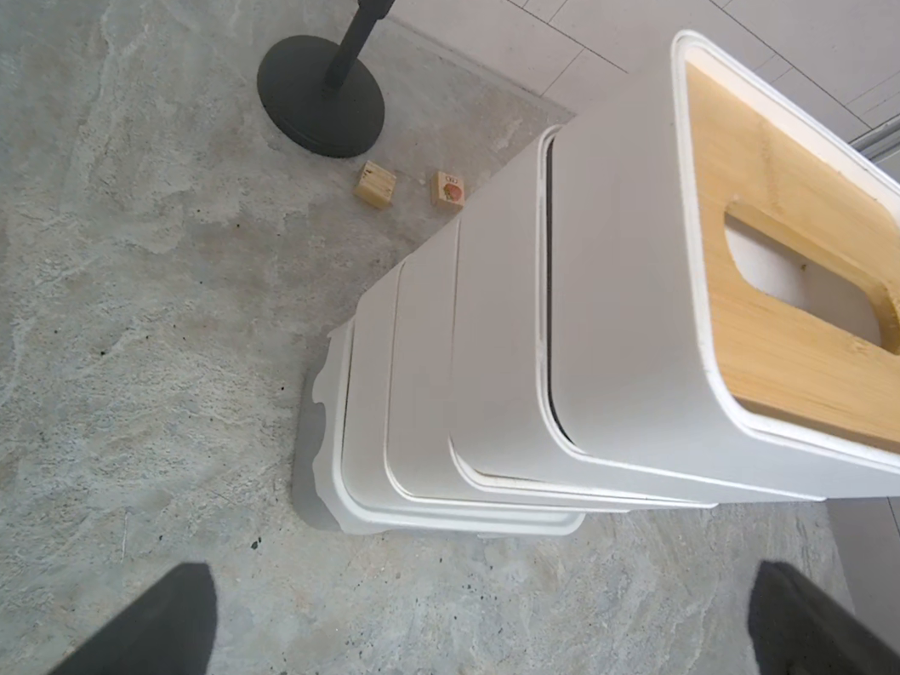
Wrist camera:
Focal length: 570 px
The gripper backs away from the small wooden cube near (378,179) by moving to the right.
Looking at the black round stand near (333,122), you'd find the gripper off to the right in this shot.
